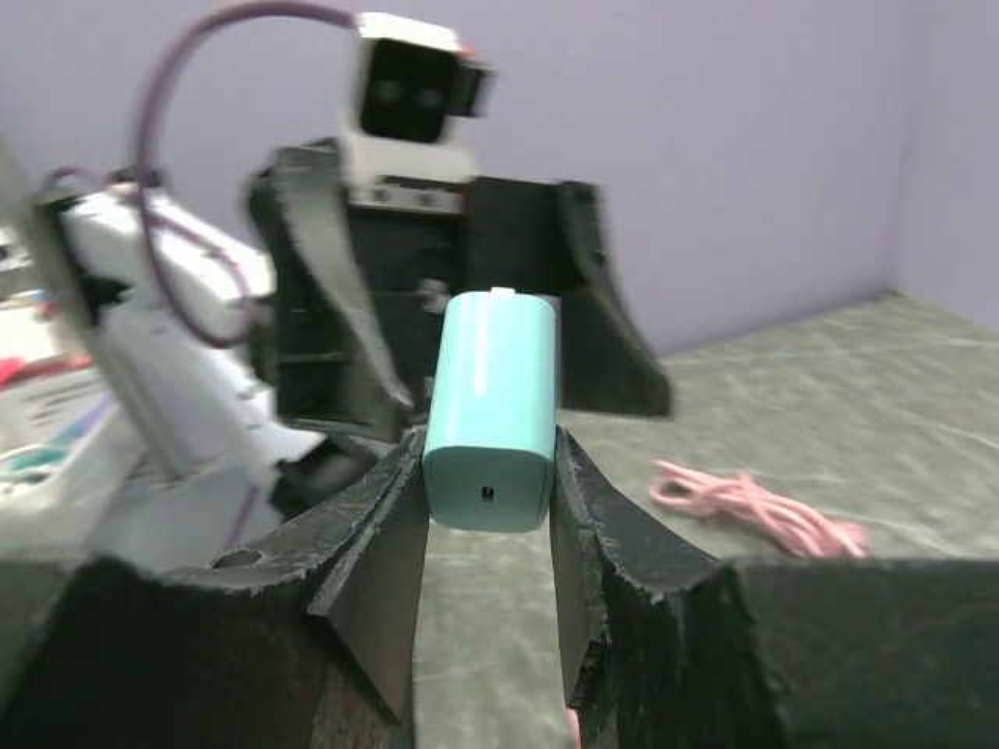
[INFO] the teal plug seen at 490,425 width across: 0.026 metres
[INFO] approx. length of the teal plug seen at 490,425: 0.056 metres
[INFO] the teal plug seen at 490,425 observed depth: 0.123 metres
